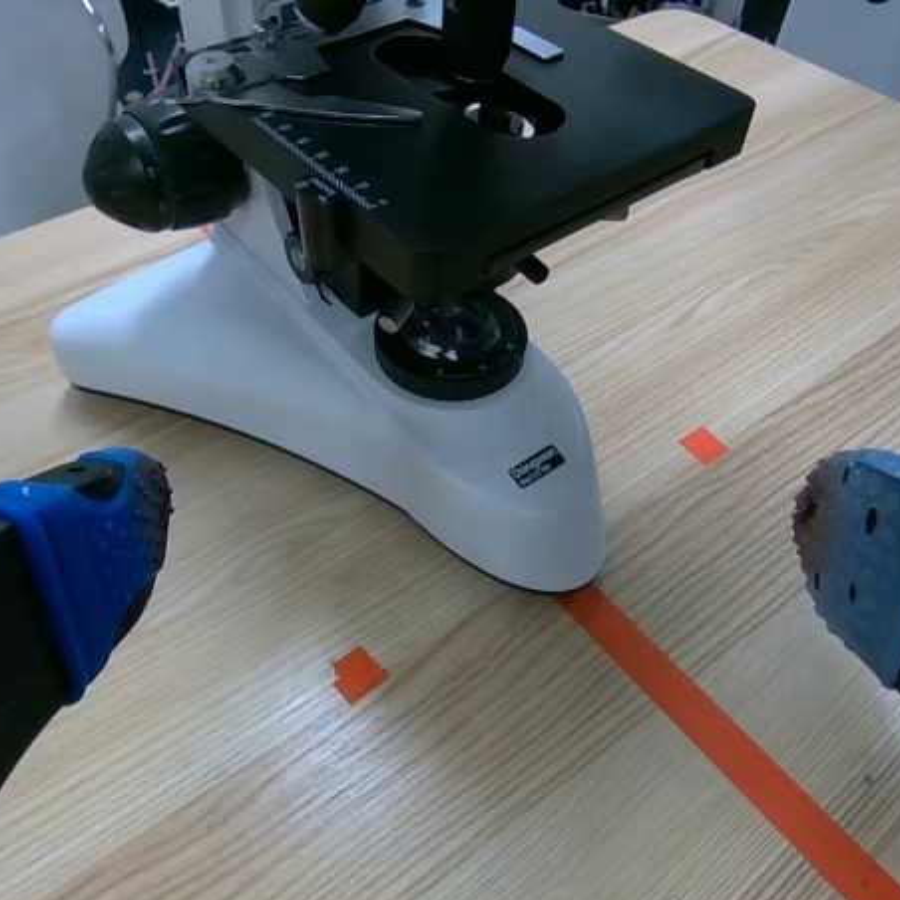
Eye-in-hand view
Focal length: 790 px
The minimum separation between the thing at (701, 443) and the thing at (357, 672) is 19.7 centimetres.
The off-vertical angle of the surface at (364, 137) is 86 degrees.
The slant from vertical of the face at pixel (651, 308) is 90 degrees.
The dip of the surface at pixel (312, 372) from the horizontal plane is 27 degrees.
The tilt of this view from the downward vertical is 41 degrees.
